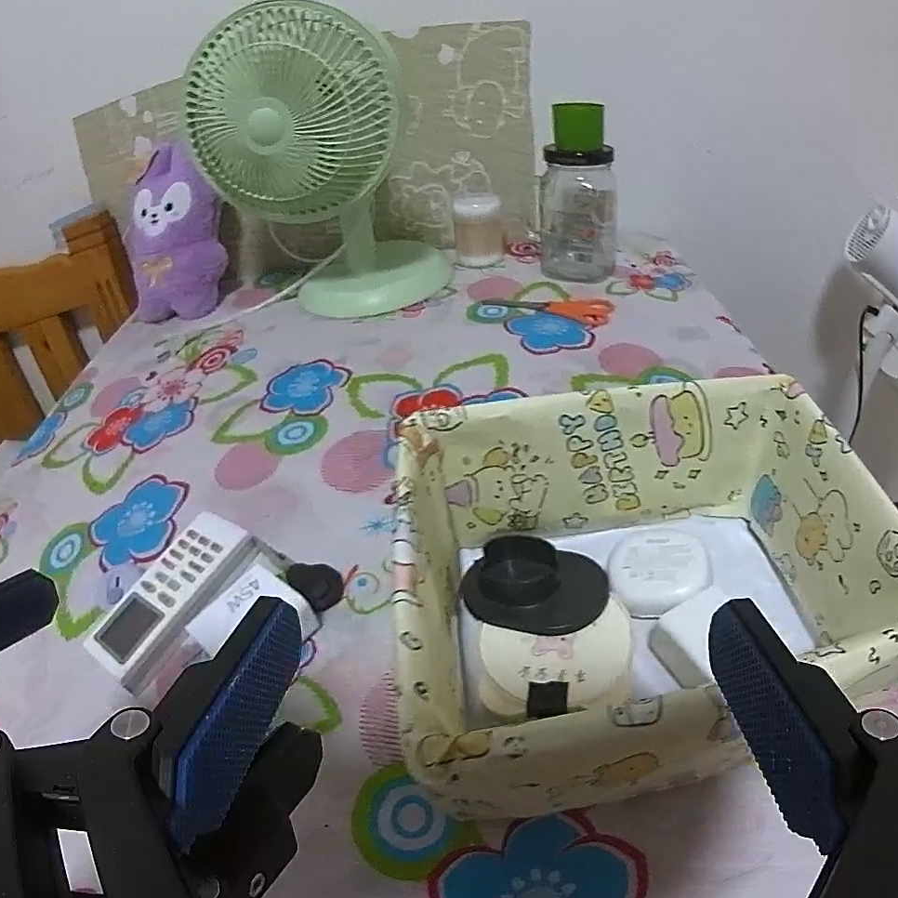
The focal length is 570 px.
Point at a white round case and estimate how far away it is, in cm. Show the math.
Location: (662, 567)
Endpoints: (614, 595), (700, 542)
Apparent size = √((700 - 614)² + (595 - 542)²) = 101 px
Actual size ≈ 5.0 cm
Distance from the camera = focal length × actual size / apparent size = 570 × 5.0 / 101 = 28.2 cm
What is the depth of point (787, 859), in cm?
17.2
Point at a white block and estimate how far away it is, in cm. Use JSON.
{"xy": [685, 646], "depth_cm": 22.6}
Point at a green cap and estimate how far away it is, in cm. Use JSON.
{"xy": [577, 128], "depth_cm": 48.6}
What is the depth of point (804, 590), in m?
0.247
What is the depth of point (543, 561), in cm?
26.6
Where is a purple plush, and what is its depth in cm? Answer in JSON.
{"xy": [174, 237], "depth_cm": 54.3}
